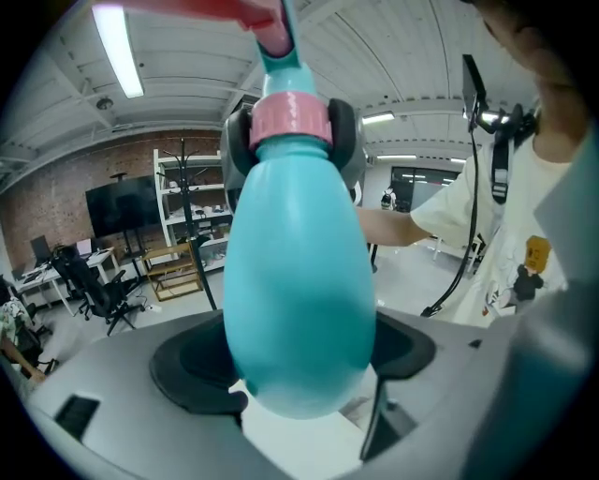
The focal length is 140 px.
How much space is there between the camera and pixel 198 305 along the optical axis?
4.987ft

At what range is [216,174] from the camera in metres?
2.271

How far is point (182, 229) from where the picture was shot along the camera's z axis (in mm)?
2053

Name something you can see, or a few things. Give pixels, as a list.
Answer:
- teal plastic spray bottle (299,282)

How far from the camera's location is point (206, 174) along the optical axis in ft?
7.076

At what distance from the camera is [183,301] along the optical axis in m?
1.527
